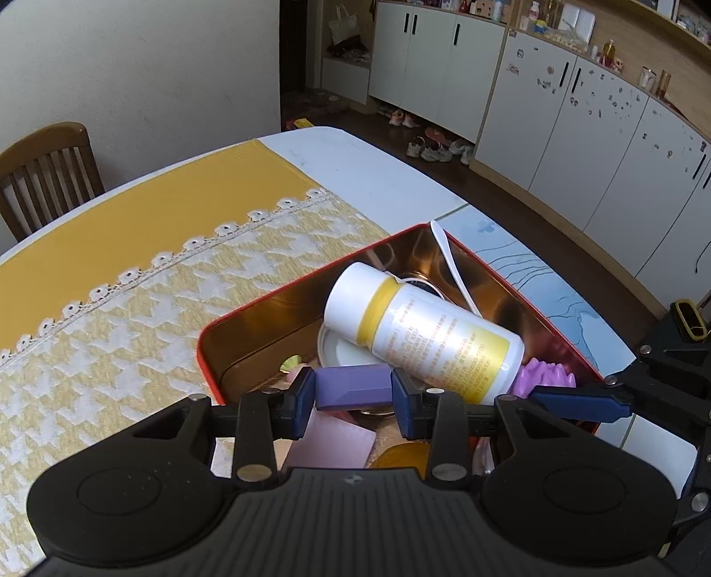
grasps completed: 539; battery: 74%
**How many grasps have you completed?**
539 grasps

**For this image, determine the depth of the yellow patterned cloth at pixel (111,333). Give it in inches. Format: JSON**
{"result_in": 8.7}

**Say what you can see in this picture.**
My black gripper is holding a purple block over a red-rimmed box of assorted items on a table covered with a yellow and cream cloth.

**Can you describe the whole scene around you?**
I am above a table with a yellow and cream patterned cloth, and my gripper has a purple block between its jaws over a box holding a white and yellow bottle and other small things. A wooden chair stands by the table on the left. Behind it are white cabinets, with several shoes on the dark floor.

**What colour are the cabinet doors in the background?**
The cabinet doors are white.

